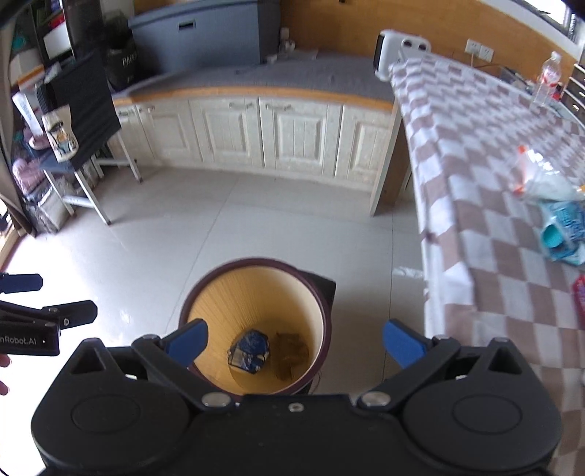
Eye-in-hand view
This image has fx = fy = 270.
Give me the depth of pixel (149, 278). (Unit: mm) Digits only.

1015

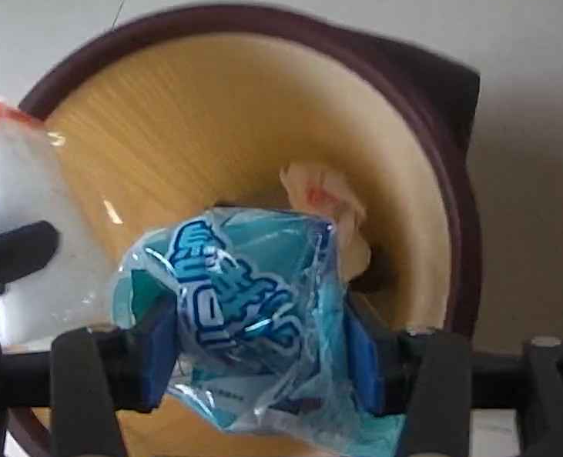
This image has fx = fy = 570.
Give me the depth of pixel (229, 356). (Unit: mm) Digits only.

128

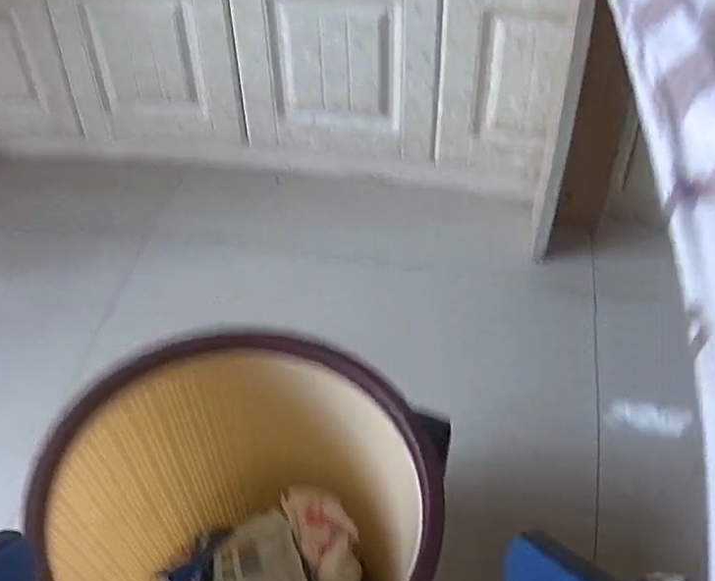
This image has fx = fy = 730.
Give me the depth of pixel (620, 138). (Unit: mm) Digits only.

1132

